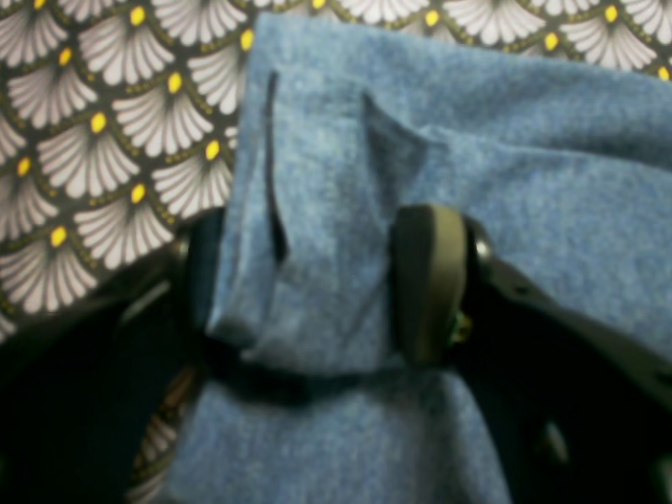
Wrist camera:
Input: Checking: how far is the surface at x=314, y=131 from my camera right now (metres)? Digits only.
Output: 0.105
Input: what is distance between the surface at x=373, y=100 and the T-shirt at x=563, y=176
In metres, please. Digits only.
Output: 0.058
Input: How far from the camera would you say the surface at x=55, y=255 is (metres)? Digits only.
Output: 0.125
Input: i need the depth for the T-shirt at x=563, y=176
In metres, please. Digits only.
Output: 0.111
Input: What's the z-distance of the surface at x=239, y=435 from the camera (metres)? Digits only.
Output: 0.098
Input: Is the surface at x=141, y=271 farther from the camera than the surface at x=373, y=100, or is it the other way around?
Output: surface at x=373, y=100
Input: Let me know whether the surface at x=136, y=150 is farther from the camera than 0.3 meters. Reply YES or NO.
Output: NO.
